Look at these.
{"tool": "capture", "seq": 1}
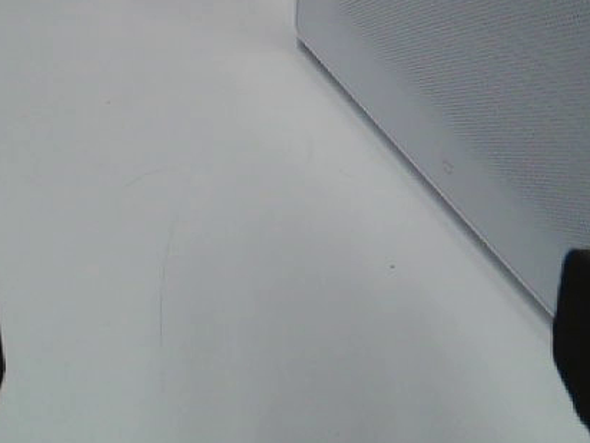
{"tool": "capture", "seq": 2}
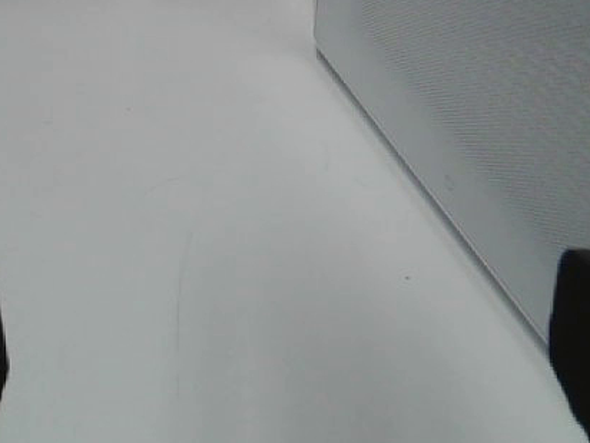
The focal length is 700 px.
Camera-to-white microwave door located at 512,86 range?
The depth is 13.4 in.
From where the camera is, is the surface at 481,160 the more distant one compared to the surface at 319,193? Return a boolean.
false
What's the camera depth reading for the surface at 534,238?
Close to 14.6 in.
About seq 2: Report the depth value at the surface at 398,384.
The surface at 398,384 sits about 15.5 in away.
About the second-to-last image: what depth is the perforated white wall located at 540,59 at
Depth: 12.7 in.
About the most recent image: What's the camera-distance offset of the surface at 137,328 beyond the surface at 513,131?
The gap is 2.2 in.
